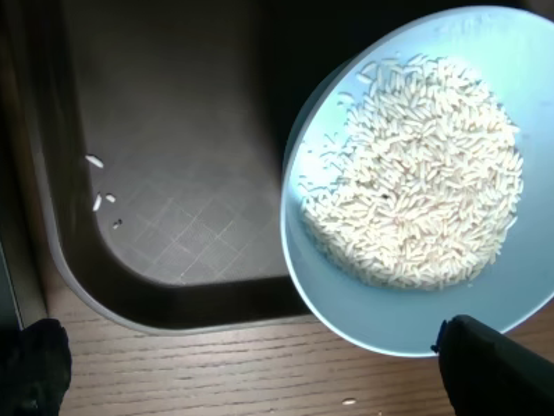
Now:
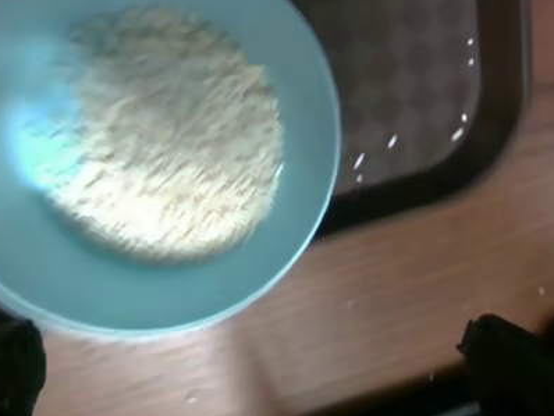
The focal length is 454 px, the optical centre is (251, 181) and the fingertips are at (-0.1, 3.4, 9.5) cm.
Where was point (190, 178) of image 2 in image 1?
[443, 217]
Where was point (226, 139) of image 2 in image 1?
[478, 188]
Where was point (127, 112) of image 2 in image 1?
[397, 148]
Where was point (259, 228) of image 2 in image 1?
[483, 272]
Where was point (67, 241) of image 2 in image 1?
[312, 247]
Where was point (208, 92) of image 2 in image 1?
[472, 144]
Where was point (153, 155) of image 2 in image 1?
[414, 191]
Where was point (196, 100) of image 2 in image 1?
[462, 150]
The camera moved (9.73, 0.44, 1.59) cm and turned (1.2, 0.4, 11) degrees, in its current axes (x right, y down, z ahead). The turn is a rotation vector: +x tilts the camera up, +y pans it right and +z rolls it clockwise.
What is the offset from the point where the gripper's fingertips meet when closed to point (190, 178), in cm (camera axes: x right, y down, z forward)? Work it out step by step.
Same point in image 1: (443, 217)
Lens distortion: small
Without the rotation = (443, 217) rotated by (-1.2, -0.4, -11) degrees = (444, 189)
Parallax in x = 444 - 190 = 254 px
Pixels from centre = 444 - 251 = 193 px
Depth = (focal length * move right - pixels from centre * move ahead) / parallax = (454 * 9.73 - 193 * 1.59) / 254 = (4417.42 - 306.87) / 254 = 4110.55 / 254 = 16.2 cm
Right of the camera = (x - centre x) * depth / focal length = (190 - 251) * 16.2 / 454 = -2.2 cm
Down from the camera = (y - centre y) * depth / focal length = (178 - 181) * 16.2 / 454 = -0.1 cm
Offset = (right, down, depth) - fingertips = (-2.2, -0.1, 16.2) - (-0.1, 3.4, 9.5) = (-2.1, -3.5, 6.7) cm
If I closed now, would that point be between the fingertips? no
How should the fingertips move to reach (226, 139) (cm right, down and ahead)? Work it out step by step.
Same point in image 1: (478, 188)
Lens distortion: small
Without the rotation = (478, 188) rotated by (-1.2, -0.4, -11) degrees = (472, 154)
Parallax in x = 472 - 226 = 246 px
Pixels from centre = 472 - 251 = 221 px
Depth = (focal length * move right - pixels from centre * move ahead) / parallax = (454 * 9.73 - 221 * 1.59) / 246 = (4417.42 - 351.39) / 246 = 4066.03 / 246 = 16.5 cm
Right of the camera = (x - centre x) * depth / focal length = (226 - 251) * 16.5 / 454 = -0.9 cm
Down from the camera = (y - centre y) * depth / focal length = (139 - 181) * 16.5 / 454 = -1.5 cm
Offset = (right, down, depth) - fingertips = (-0.9, -1.5, 16.5) - (-0.1, 3.4, 9.5) = (-0.8, -4.9, 7.0) cm
If I closed now, would that point be between the fingertips? no
